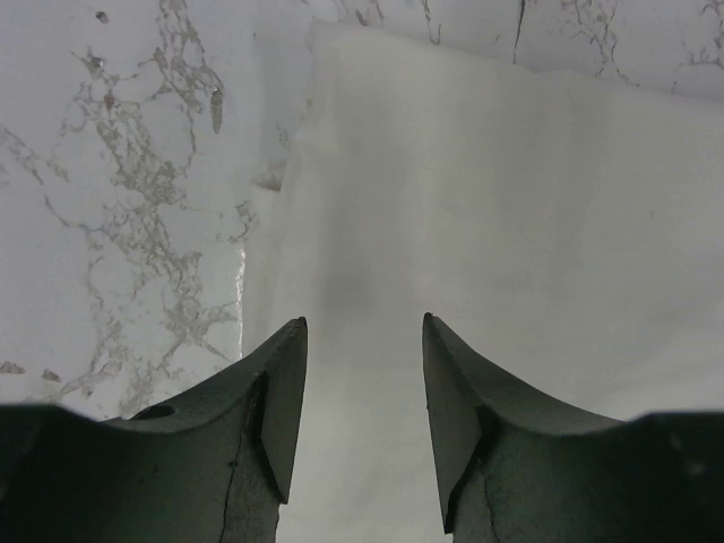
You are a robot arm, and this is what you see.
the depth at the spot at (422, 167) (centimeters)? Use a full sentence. The depth of the spot at (422, 167) is 19.3 centimeters.
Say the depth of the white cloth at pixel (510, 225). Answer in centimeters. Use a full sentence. The white cloth at pixel (510, 225) sits 20.1 centimeters from the camera.
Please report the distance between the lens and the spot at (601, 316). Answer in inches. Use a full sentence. From where the picture was taken, the spot at (601, 316) is about 8.4 inches away.
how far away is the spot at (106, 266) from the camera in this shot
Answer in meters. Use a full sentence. The range from the camera to the spot at (106, 266) is 0.208 meters.
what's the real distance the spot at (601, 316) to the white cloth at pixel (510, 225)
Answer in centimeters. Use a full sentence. The white cloth at pixel (510, 225) lies at a distance from the spot at (601, 316) of about 6.5 centimeters.
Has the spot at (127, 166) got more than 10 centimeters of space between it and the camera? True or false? True
